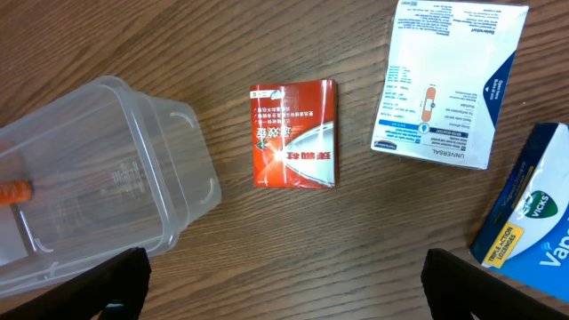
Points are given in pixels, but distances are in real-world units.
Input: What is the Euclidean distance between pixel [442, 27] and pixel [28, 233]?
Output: About 0.525 m, straight-line.
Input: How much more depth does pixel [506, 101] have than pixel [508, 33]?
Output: Approximately 0.033 m.
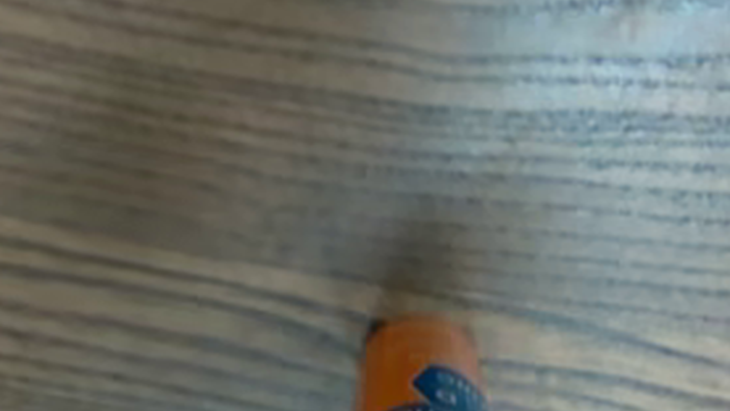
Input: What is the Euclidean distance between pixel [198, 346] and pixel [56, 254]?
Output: About 0.038 m, straight-line.
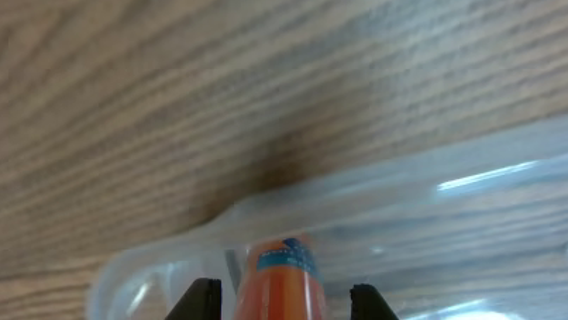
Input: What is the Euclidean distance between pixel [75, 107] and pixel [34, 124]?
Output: About 0.024 m, straight-line.
